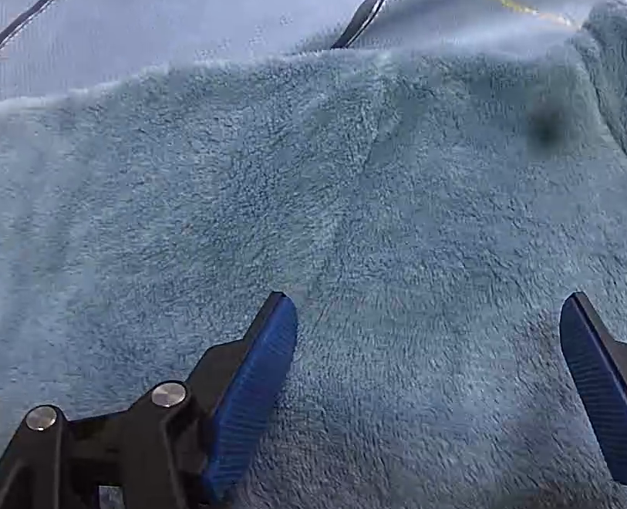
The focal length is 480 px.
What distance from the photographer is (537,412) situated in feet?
0.352

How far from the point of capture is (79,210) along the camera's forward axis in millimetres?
127

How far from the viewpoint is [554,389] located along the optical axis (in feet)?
0.361

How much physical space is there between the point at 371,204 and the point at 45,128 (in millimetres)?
113

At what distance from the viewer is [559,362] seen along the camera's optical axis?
113 millimetres

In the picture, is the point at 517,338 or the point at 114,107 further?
the point at 114,107

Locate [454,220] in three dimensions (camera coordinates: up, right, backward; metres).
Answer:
(0.009, 0.039, -0.128)

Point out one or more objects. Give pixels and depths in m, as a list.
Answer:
- fluffy pale-blue fleece garment (350, 195): 0.129 m

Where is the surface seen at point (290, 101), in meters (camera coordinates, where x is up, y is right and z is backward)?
(0.046, -0.008, -0.139)

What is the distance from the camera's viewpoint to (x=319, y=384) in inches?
4.22

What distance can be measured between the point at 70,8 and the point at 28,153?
9.2cm

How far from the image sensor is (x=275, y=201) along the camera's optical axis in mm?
124

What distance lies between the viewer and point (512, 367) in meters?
0.112

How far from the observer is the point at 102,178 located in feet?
0.424

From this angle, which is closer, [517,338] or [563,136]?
[517,338]

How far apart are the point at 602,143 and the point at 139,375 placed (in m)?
0.162

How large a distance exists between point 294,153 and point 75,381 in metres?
0.087

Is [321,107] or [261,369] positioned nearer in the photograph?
[261,369]
